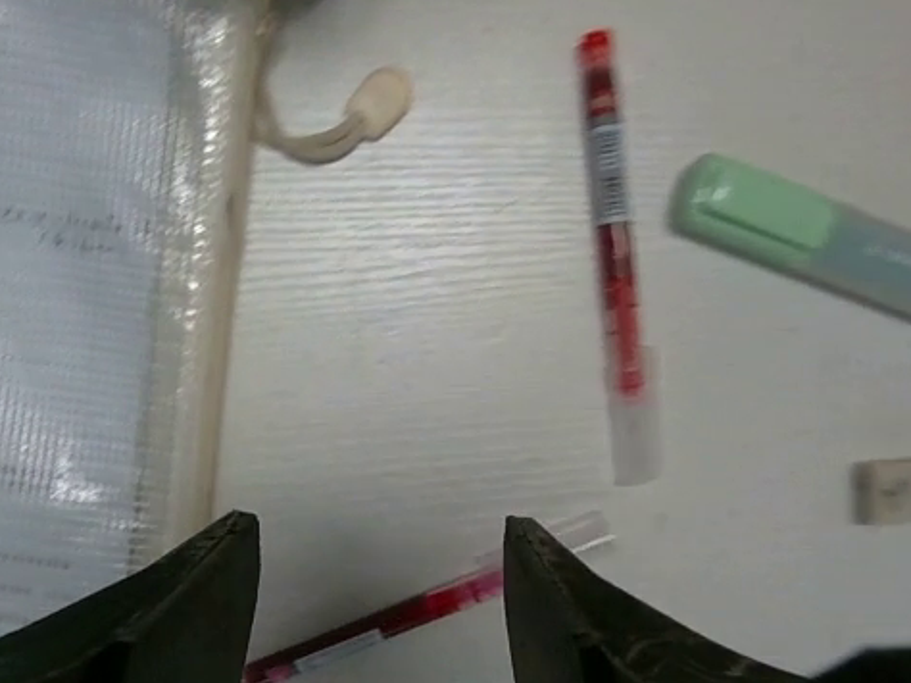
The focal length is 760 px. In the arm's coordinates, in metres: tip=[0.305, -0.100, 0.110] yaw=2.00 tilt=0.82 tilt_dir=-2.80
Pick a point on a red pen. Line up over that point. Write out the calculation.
Red pen: at (635, 451)
Going straight down, the gripper lands at: (363, 476)
Error right in the image: about 0.091 m
Error up in the image: about 0.008 m
Image right, in the arm's axes = (cos(yaw), sin(yaw)) = (cos(2.00), sin(2.00)) = (-0.416, 0.909)
Image up, in the arm's axes = (-sin(yaw), cos(yaw)) = (-0.909, -0.416)
Move = error right * image right + error up * image up = 0.091 * (-0.416, 0.909) + 0.008 * (-0.909, -0.416) = (-0.045, 0.079) m
Goal = tip + move = (0.305, -0.100) + (-0.045, 0.079) = (0.260, -0.021) m
Length of the move = sqrt((-0.045)^2 + 0.079^2) = 0.091 m
Lined up before moving (within 0.02 m)? 0.091 >= 0.02, so no
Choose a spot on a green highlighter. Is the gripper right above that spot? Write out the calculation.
Green highlighter: at (737, 208)
Going straight down, the gripper lands at: (363, 476)
Error right in the image: about 0.115 m
Error up in the image: about 0.085 m
Image right, in the arm's axes = (cos(yaw), sin(yaw)) = (cos(2.00), sin(2.00)) = (-0.416, 0.909)
Image up, in the arm's axes = (-sin(yaw), cos(yaw)) = (-0.909, -0.416)
Move = error right * image right + error up * image up = 0.115 * (-0.416, 0.909) + 0.085 * (-0.909, -0.416) = (-0.125, 0.069) m
Goal = tip + move = (0.305, -0.100) + (-0.125, 0.069) = (0.180, -0.031) m
Length of the move = sqrt((-0.125)^2 + 0.069^2) = 0.143 m
Lined up (within 0.02 m)? 0.143 >= 0.02, so no
